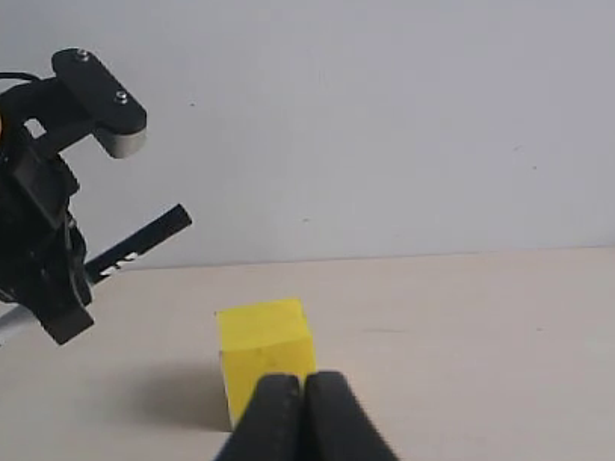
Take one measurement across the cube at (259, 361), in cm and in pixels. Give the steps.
Physical span: about 5.6 cm
Edge pixels: (222, 368), (314, 353)
Apparent span = sqrt((314 - 222)^2 + (368 - 353)^2) = 93 px
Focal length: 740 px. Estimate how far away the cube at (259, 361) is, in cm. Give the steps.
Depth = focal length * physical span / apparent span = 740 * 5.6 / 93 = 44.6 cm
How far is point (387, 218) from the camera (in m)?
0.696
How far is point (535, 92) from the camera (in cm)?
64.6
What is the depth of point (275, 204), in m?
0.704
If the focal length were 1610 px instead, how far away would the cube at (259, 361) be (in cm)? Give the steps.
Depth = focal length * physical span / apparent span = 1610 * 5.6 / 93 = 96.9 cm
